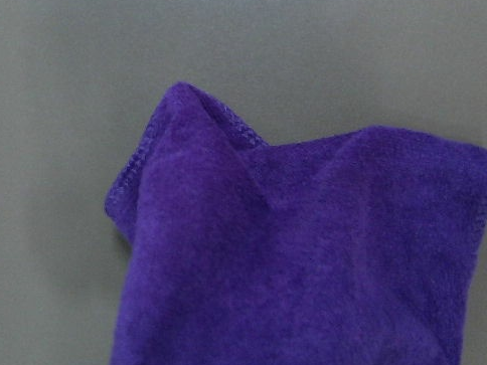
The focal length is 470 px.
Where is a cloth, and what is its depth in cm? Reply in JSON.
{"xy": [312, 261], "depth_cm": 15.3}
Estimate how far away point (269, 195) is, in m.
0.174
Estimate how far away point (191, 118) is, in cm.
16.5
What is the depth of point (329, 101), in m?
0.195
